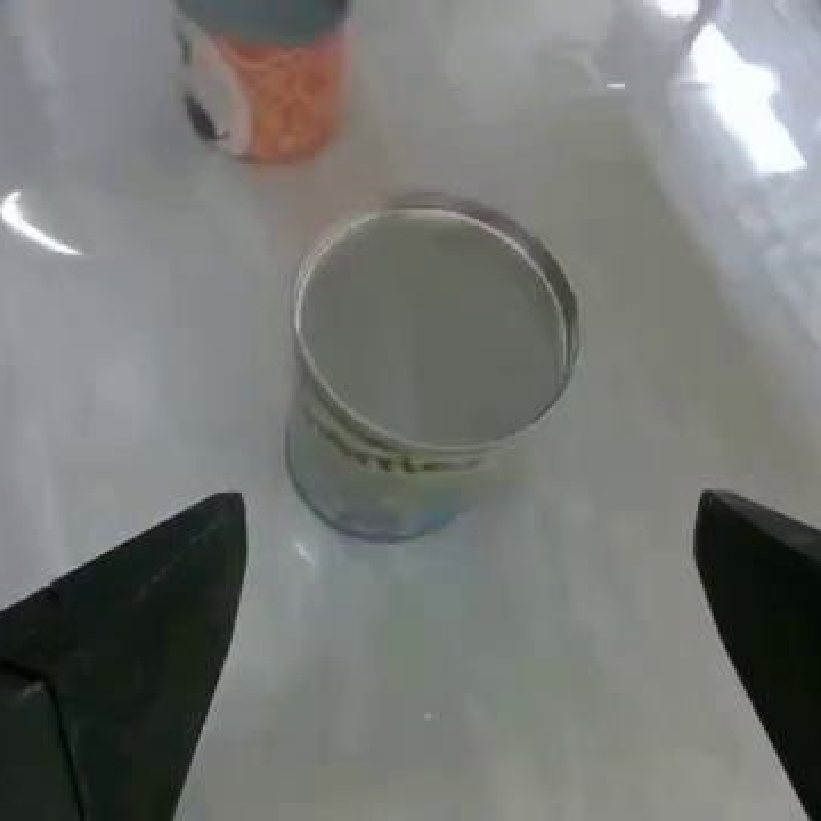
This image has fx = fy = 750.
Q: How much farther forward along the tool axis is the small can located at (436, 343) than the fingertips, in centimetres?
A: 6.4 centimetres along the approach axis.
